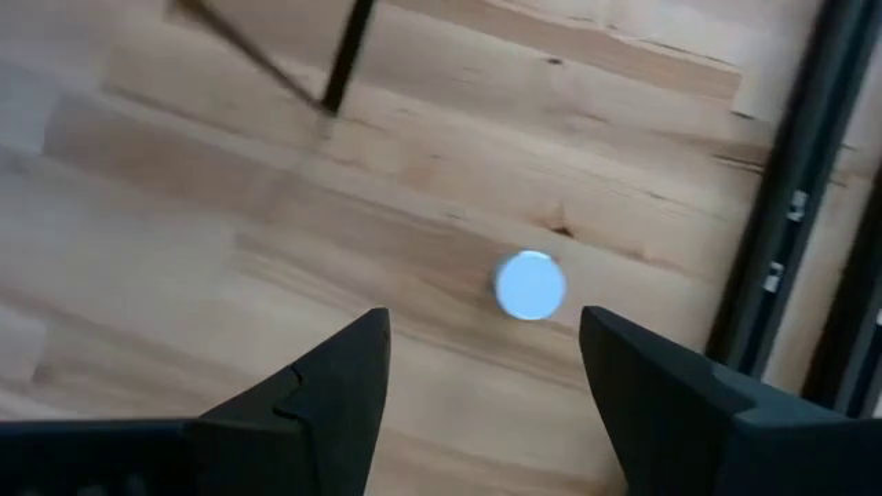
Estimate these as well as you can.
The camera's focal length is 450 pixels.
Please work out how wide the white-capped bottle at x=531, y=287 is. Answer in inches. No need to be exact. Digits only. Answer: 1
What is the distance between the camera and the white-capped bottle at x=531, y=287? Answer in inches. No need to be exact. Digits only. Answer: 7
